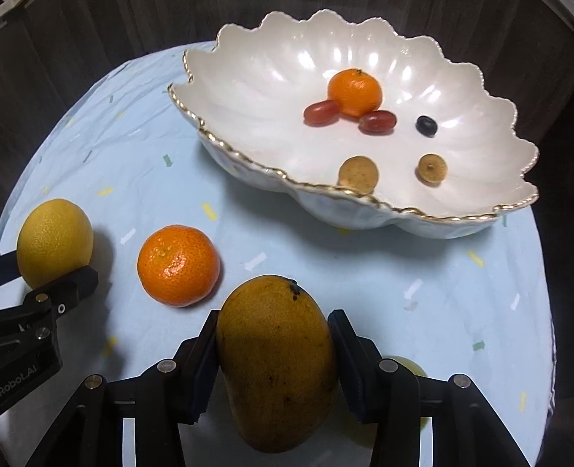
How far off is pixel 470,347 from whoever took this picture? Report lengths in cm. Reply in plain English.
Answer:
Pixel 470,347 sits about 12.1 cm away.
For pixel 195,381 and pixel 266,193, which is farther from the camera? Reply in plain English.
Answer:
Pixel 266,193 is farther.
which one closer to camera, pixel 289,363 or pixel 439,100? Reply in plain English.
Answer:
pixel 289,363
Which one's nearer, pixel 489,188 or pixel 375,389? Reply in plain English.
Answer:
Closer: pixel 375,389
